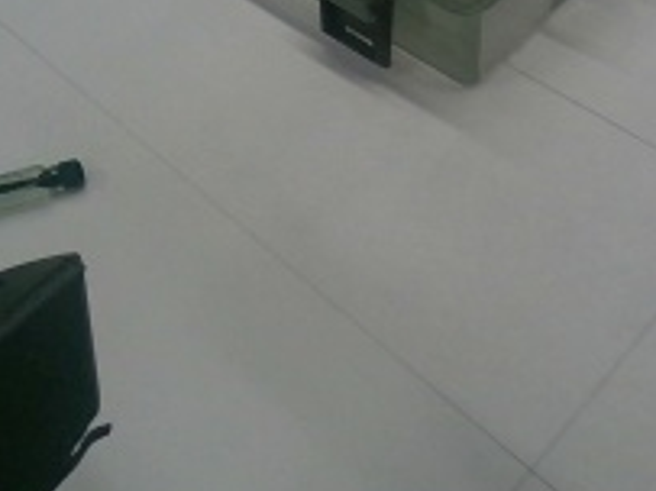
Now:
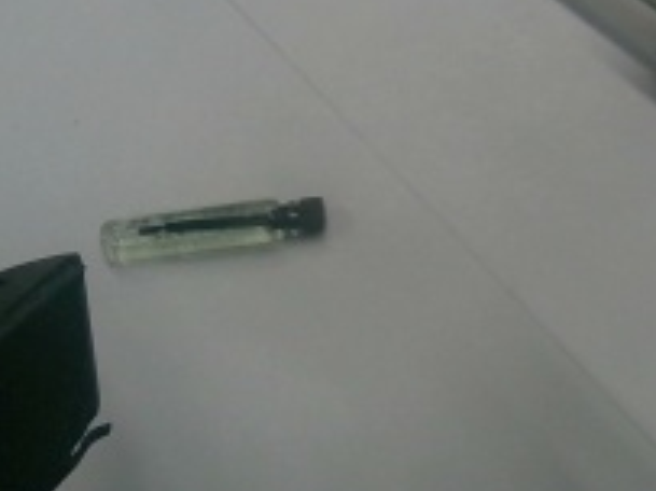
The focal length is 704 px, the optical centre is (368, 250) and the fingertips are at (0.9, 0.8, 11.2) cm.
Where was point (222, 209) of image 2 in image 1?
[0, 178]
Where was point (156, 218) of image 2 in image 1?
out of view
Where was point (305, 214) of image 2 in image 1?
[64, 172]
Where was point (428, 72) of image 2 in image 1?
[164, 67]
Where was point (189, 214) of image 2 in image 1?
out of view
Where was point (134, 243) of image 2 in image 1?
out of view
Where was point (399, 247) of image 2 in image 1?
[139, 188]
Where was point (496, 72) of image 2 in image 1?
[214, 61]
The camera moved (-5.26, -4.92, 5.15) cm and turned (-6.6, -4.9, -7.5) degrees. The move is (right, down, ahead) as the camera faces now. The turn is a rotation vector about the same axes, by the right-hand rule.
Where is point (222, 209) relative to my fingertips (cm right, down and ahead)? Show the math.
In image 1: (0, 178)
Lens distortion: small
Corrected for the turn = (0, 178) rotated by (6.6, 4.9, 7.5) degrees = (84, 56)
Shift in y = 56 - 209 = -153 px
Pixels from centre = 56 - 250 = -194 px
Depth = (focal length * move down - pixels from centre * move ahead) / shift = (704 * (-4.92) - (-194) * 5.15) / (-153) = (-3463.68 - (-999.1)) / (-153) = -2464.58 / (-153) = 16.1 cm
Right of the camera = (x - centre x) * depth / focal length = (222 - 368) * 16.1 / 704 = -3.3 cm
Down from the camera = (y - centre y) * depth / focal length = (209 - 250) * 16.1 / 704 = -0.9 cm
Offset = (right, down, depth) - fingertips = (-3.3, -0.9, 16.1) - (0.9, 0.8, 11.2) = (-4.2, -1.7, 4.9) cm
Would closing now pinch that exact spot? no
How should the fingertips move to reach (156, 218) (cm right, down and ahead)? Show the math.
In image 1: out of view, so can't triangulate
Depth ~ 16.3 cm
Right of the camera = (x - centre x) * depth / focal length = (156 - 368) * 16.3 / 704 = -4.9 cm
Down from the camera = (y - centre y) * depth / focal length = (218 - 250) * 16.3 / 704 = -0.7 cm
Offset = (right, down, depth) - fingertips = (-4.9, -0.7, 16.3) - (0.9, 0.8, 11.2) = (-5.8, -1.5, 5.1) cm
Would closing now pinch that exact spot? no
